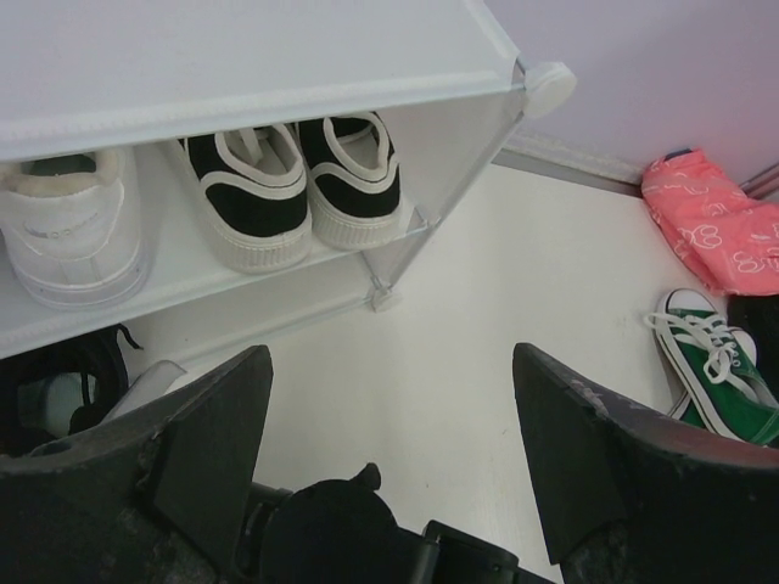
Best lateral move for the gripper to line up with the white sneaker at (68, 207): left.
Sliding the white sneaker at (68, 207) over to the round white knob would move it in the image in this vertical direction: up.
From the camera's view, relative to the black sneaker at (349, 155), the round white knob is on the right.
